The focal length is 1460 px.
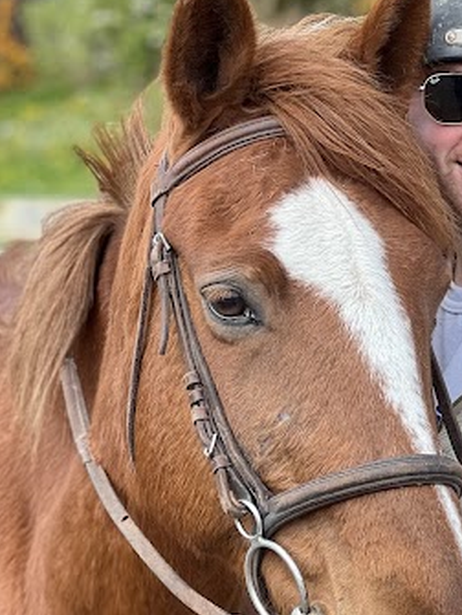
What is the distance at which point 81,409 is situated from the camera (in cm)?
236

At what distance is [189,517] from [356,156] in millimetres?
555

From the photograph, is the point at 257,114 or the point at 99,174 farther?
the point at 99,174

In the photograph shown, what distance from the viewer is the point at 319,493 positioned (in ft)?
5.80

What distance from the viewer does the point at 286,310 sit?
1865 mm

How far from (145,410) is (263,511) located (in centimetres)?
32

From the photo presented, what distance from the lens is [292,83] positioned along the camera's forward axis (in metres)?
2.06

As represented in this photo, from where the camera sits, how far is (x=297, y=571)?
1.81m

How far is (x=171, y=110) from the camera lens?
2.13 m

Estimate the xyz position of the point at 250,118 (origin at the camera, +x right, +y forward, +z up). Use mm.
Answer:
(27, 2064, 266)

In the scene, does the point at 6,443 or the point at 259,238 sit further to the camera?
the point at 6,443

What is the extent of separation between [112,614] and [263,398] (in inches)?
26.0

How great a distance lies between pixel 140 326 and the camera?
210cm

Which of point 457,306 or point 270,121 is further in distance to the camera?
point 457,306

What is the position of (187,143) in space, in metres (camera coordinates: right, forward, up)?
(-0.06, 2.09, 0.23)

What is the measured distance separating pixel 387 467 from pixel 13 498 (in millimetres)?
976

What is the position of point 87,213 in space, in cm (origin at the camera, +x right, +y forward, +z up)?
(-24, 243, 16)

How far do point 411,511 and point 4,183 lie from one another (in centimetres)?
1107

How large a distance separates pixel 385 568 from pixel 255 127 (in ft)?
2.17

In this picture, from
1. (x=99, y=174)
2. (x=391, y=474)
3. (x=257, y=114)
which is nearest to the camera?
(x=391, y=474)

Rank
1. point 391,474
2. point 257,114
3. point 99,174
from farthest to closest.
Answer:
1. point 99,174
2. point 257,114
3. point 391,474

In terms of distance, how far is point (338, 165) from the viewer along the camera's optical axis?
1976mm

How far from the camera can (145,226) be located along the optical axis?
216 cm
